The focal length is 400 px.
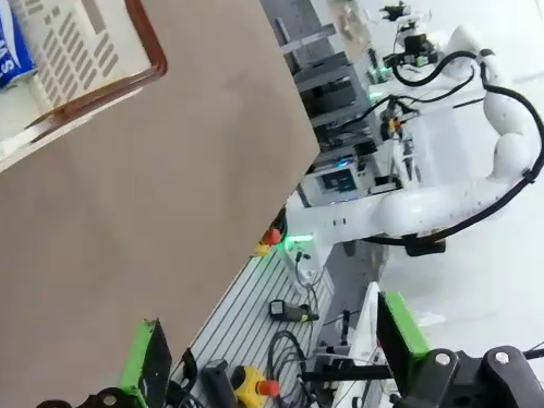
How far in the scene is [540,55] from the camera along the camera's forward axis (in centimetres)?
352.4

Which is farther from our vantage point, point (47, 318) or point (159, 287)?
point (159, 287)

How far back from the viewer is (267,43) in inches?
40.66

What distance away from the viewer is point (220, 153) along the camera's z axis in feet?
2.477

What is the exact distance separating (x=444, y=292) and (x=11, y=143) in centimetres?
369.4

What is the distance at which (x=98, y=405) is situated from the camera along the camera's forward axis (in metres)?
0.094

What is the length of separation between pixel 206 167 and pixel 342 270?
9.897ft

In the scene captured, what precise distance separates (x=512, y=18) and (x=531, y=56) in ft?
1.567

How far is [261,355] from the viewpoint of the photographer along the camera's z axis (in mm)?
949

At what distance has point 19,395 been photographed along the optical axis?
334 millimetres

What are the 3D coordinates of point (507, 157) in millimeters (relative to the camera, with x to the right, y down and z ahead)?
(566, -107, 831)

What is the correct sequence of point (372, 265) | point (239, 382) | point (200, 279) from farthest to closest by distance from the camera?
point (372, 265) → point (239, 382) → point (200, 279)

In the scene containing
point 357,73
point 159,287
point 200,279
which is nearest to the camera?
point 159,287

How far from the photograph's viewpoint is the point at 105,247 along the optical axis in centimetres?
48.7

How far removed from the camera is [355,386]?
1.159m

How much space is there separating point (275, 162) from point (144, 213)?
44.2 cm

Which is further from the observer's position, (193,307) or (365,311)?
(365,311)

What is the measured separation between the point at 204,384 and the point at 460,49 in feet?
3.565

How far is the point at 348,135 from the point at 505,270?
1.897 m

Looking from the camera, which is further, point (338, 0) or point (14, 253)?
point (338, 0)

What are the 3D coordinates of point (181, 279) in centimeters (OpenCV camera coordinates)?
(-14.0, 11.9, 59.9)

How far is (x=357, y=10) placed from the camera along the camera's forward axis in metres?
2.969

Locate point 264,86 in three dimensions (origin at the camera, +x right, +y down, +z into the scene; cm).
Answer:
(-1.8, -29.4, 96.6)
